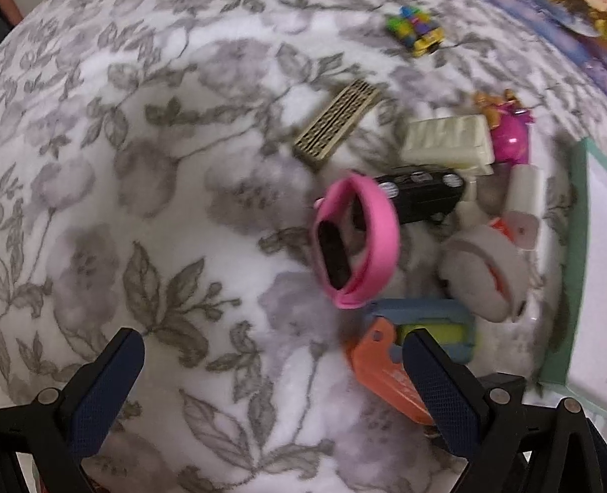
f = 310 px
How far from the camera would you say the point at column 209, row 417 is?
Approximately 14.8 cm.
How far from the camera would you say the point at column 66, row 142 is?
Approximately 17.8 cm.
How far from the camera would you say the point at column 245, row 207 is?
Approximately 17.5 cm.
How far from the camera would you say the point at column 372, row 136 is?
Approximately 19.2 cm.
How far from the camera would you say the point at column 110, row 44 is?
Approximately 19.4 cm.
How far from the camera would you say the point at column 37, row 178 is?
Approximately 17.1 cm.
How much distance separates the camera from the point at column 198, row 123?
About 18.6 cm from the camera.
